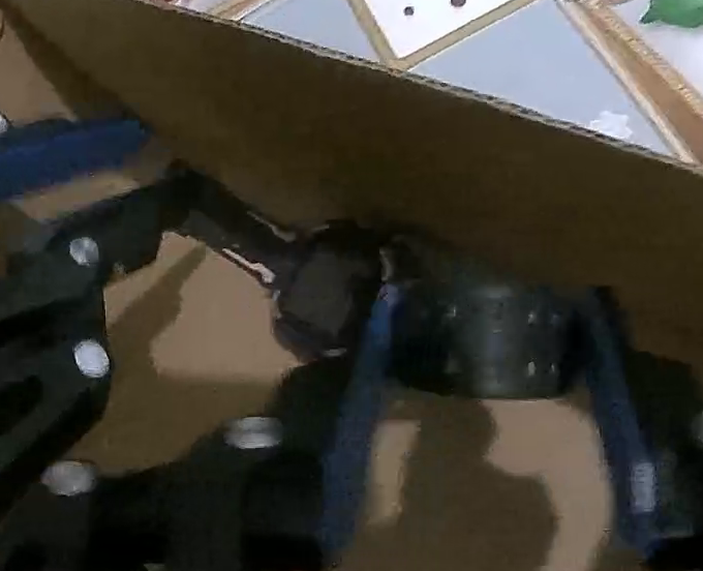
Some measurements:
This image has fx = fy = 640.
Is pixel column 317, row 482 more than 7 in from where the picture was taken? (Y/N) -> N
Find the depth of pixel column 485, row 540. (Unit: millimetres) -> ~181 mm
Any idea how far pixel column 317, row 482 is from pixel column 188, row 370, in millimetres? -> ~160 mm
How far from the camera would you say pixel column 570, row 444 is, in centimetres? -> ~17.8 cm
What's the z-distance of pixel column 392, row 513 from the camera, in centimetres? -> ~19.4 cm
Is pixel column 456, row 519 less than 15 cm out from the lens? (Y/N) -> N
